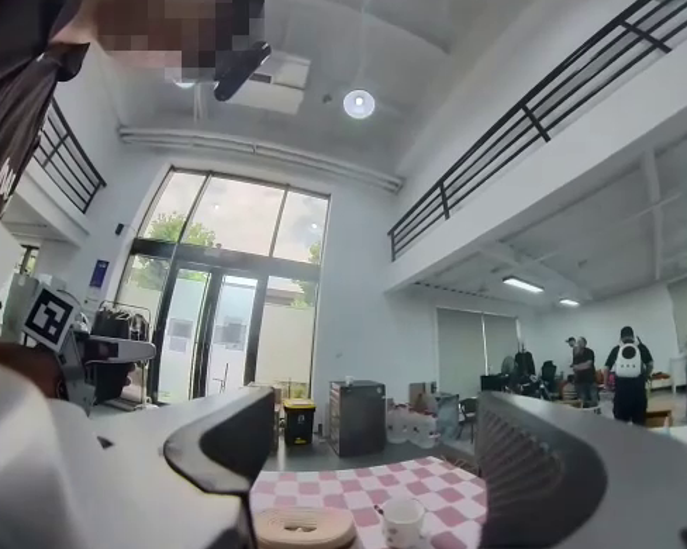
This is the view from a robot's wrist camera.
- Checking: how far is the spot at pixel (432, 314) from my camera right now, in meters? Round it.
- Roughly 3.95 m.
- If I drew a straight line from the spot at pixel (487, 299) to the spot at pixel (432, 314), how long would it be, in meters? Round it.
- Roughly 1.96 m.
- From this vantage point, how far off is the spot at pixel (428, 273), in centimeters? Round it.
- Roughly 290 cm.
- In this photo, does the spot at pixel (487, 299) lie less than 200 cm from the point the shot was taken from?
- No.
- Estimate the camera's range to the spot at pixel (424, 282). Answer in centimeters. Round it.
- Roughly 393 cm.
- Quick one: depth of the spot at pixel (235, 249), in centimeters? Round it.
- Roughly 362 cm.
